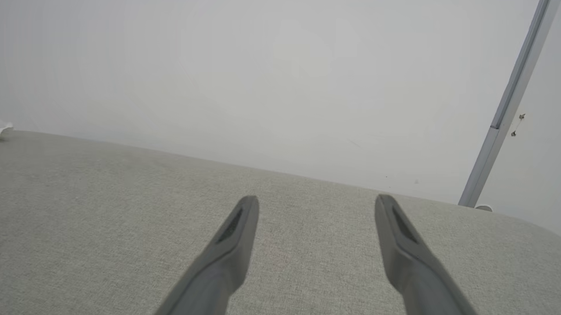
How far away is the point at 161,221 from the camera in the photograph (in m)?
0.334

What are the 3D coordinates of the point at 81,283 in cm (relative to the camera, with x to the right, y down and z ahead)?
(-16.9, 10.8, 25.8)

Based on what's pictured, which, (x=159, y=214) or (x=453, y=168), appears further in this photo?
(x=453, y=168)

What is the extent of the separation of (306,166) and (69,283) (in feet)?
1.508

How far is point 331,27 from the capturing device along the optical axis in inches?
20.33

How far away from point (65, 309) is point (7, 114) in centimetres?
75.8

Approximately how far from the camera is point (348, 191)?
0.437m

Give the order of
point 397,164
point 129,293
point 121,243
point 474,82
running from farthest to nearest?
point 397,164, point 474,82, point 121,243, point 129,293

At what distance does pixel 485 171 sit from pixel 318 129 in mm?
372

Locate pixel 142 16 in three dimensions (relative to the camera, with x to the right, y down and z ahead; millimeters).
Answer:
(-270, -277, 581)

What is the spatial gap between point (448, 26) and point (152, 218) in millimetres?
548

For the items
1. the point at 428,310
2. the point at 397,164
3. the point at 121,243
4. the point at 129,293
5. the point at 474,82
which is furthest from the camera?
the point at 397,164

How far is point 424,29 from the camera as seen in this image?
484 millimetres

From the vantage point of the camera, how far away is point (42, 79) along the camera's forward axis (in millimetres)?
688

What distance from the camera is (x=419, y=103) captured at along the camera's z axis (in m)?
0.537

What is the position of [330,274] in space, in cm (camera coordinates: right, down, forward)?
(4.9, 11.4, 27.6)

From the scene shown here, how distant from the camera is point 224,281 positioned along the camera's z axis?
8.0 centimetres

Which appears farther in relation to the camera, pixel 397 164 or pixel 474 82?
pixel 397 164

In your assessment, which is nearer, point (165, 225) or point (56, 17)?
point (165, 225)

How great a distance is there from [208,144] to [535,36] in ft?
2.212

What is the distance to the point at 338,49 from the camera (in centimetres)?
52.9

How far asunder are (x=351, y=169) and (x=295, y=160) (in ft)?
0.404

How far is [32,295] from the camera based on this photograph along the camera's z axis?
247mm
